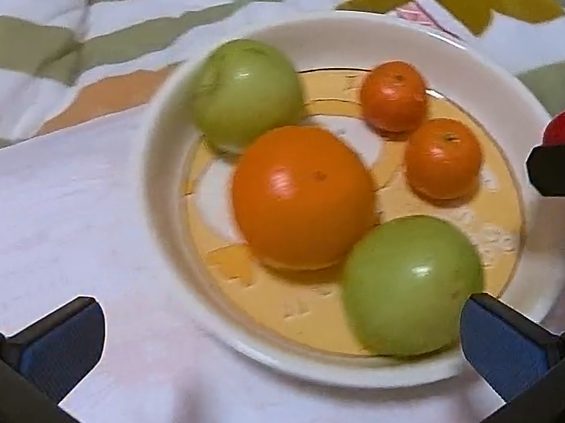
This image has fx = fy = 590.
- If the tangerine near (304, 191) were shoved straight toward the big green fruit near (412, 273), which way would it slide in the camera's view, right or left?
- Right
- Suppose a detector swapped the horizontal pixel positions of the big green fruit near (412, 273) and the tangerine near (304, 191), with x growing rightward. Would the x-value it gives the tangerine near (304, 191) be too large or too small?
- Too large
